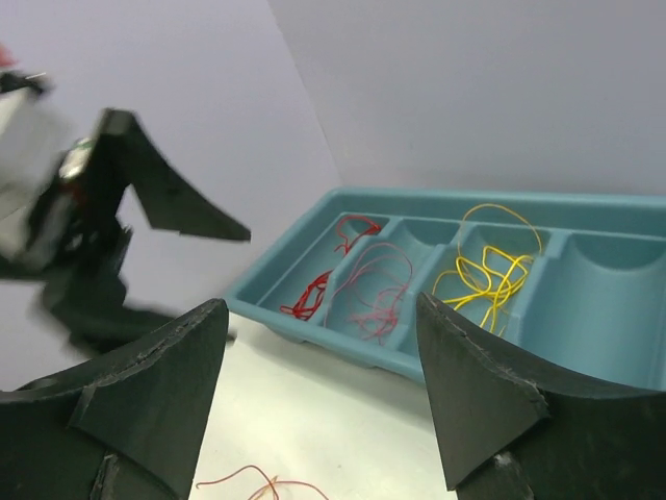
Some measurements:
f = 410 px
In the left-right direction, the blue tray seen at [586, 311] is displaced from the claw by 28.6 cm to the right.
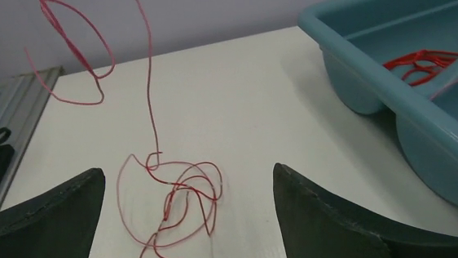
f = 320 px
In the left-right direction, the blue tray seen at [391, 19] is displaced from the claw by 22.4 cm to the right.
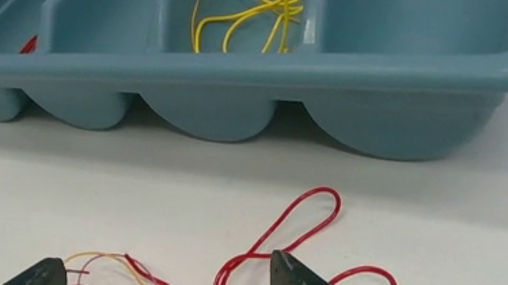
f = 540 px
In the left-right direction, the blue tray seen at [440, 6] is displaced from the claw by 19.8 cm to the right.
